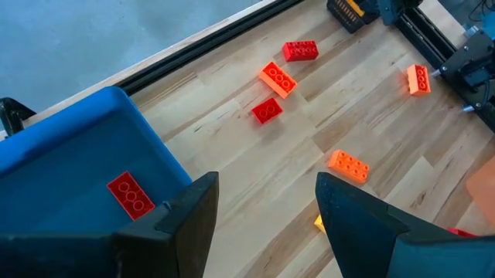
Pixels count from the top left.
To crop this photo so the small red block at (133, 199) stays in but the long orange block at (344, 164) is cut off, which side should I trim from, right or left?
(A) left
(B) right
(B) right
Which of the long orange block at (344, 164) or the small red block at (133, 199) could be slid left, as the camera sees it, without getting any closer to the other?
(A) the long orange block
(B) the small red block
(B) the small red block
